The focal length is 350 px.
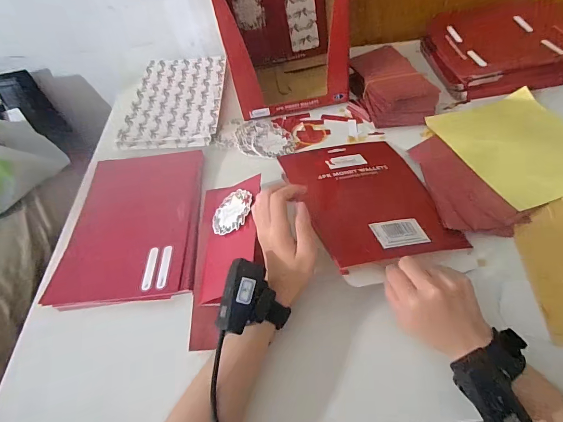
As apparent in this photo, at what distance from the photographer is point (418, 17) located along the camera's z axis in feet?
2.442

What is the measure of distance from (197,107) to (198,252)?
1.053 ft

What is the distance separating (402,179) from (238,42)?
0.329 metres

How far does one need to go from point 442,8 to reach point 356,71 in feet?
0.851

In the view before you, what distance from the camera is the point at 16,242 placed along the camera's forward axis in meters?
0.701

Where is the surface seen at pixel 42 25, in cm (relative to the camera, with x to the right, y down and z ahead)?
(-51.7, -40.3, 79.0)

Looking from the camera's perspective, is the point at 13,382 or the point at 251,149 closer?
the point at 13,382

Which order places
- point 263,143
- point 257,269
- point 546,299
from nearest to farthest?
point 257,269, point 546,299, point 263,143

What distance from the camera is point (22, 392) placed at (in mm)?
424

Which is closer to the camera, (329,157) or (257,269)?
(257,269)

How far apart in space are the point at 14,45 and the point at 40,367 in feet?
2.395

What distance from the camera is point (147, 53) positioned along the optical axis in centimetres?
81.1

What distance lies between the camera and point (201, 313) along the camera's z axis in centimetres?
42.9

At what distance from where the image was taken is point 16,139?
0.769m

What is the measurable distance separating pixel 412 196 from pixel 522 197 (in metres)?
0.155

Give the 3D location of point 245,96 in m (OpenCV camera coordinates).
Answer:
(-0.062, -0.201, 0.621)

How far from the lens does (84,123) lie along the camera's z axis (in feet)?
2.983

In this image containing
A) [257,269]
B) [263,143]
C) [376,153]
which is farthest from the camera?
[263,143]

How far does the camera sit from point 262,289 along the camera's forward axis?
1.156ft

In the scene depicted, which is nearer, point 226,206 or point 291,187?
point 291,187

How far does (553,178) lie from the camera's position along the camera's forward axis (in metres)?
0.487

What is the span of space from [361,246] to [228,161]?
0.941ft

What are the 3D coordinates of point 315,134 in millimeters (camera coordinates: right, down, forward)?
(62, -135, 618)
